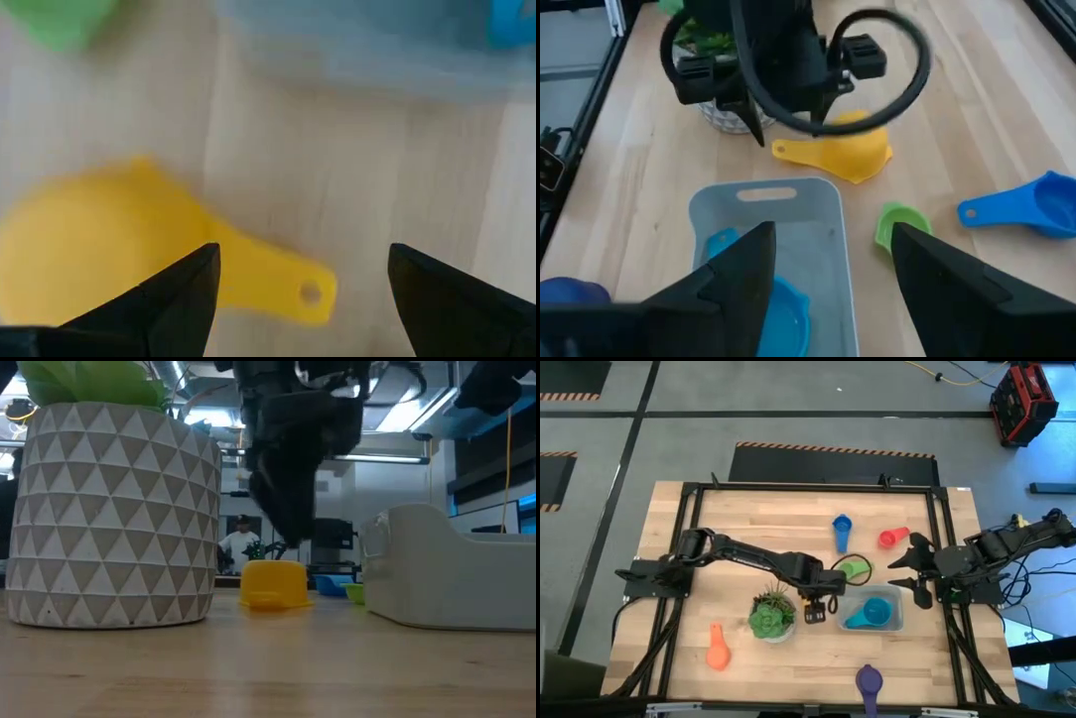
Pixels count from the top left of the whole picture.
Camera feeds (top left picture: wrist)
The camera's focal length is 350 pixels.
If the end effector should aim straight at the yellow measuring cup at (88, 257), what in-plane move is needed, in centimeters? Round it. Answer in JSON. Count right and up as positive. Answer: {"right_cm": -7, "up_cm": -1}
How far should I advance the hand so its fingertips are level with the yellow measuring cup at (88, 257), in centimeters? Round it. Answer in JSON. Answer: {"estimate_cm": 1}
